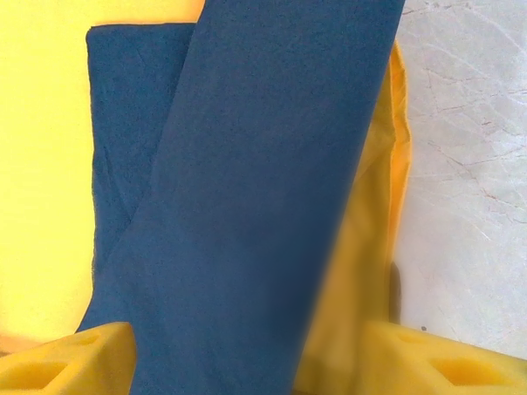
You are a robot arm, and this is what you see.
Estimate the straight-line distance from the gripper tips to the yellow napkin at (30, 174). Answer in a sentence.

It measures 13.5 centimeters.

